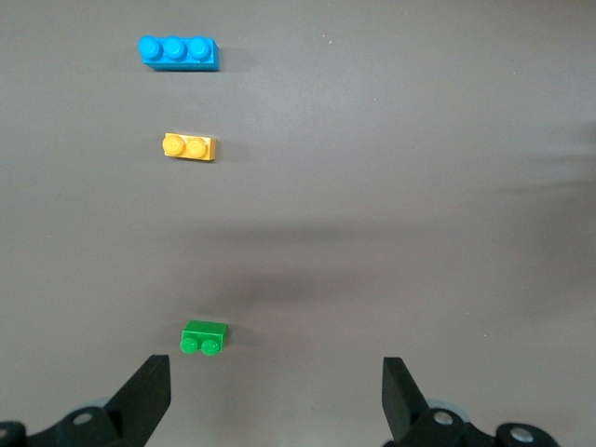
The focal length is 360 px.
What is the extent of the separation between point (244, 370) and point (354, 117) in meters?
0.446

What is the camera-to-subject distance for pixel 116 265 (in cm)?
56.5

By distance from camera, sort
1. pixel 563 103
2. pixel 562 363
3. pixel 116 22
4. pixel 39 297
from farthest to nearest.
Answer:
pixel 562 363 > pixel 39 297 > pixel 563 103 > pixel 116 22

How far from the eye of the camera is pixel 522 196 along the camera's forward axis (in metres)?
0.563

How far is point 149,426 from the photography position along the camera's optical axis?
12.9cm

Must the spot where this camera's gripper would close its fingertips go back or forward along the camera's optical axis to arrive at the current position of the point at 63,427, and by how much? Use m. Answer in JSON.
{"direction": "back", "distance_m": 0.062}

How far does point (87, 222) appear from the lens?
21.64 inches

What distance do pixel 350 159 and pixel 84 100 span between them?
396mm

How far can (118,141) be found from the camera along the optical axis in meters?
0.528

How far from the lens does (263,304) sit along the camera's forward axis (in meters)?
0.586

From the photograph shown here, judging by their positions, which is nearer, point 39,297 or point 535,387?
point 39,297

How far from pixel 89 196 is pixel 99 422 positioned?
1.708 feet

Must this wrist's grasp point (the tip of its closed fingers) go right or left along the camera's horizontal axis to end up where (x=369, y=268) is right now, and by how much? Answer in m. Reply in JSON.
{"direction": "right", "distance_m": 0.120}

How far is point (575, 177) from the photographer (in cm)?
55.9

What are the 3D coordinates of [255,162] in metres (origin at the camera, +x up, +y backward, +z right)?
(0.097, -0.540, -0.068)

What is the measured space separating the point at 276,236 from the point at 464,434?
474 millimetres

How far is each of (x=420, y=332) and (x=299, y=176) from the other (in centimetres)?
33.1

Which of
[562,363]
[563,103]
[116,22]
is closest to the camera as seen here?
[116,22]

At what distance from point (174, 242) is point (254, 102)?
24.5cm

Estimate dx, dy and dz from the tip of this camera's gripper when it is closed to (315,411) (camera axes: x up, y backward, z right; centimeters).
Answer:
(-26.0, -46.5, 3.5)

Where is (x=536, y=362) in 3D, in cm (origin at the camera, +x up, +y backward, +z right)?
(-23.6, -62.4, 41.2)

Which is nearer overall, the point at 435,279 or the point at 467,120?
the point at 467,120

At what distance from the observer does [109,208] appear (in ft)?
1.793

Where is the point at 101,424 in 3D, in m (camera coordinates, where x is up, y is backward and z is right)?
(-0.057, -0.103, -0.057)

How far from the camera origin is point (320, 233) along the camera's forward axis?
565 millimetres

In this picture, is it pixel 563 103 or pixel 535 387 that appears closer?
pixel 563 103

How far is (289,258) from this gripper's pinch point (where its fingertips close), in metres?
0.408
